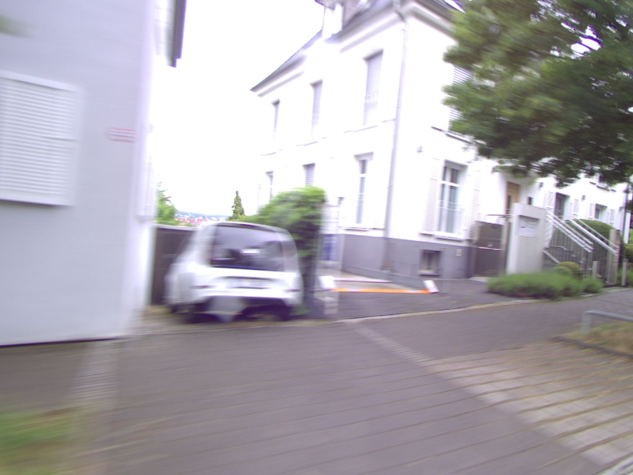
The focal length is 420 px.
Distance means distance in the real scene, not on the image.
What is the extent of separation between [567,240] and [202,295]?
12.7m

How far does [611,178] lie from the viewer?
9.08m

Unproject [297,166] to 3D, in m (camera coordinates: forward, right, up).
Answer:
(16.21, -0.70, 2.63)

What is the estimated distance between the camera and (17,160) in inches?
182

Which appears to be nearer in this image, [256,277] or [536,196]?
[256,277]

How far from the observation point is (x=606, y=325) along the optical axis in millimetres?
6116

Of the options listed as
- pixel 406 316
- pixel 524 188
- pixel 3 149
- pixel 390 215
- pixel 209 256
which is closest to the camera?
pixel 3 149

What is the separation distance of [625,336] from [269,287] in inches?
192

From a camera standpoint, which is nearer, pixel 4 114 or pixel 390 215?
pixel 4 114

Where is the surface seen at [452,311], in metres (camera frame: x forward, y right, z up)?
(7.13, 2.39, -1.25)

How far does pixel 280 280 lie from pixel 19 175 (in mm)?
3227

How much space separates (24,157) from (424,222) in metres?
9.68

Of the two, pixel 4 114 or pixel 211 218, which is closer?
pixel 4 114

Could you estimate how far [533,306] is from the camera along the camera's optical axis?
786cm

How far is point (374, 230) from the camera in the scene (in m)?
11.9

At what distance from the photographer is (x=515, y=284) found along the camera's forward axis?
29.6 ft

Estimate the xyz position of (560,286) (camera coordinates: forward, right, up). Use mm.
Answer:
(9783, 5976, -1168)

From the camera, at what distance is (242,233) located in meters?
6.01

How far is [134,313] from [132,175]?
2314 mm

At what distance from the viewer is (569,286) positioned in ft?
32.3

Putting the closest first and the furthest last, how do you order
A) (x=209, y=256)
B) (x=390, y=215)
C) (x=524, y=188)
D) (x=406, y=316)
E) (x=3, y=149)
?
(x=3, y=149), (x=209, y=256), (x=406, y=316), (x=390, y=215), (x=524, y=188)

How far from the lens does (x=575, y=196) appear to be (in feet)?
54.3

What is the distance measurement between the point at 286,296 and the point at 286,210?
2165mm
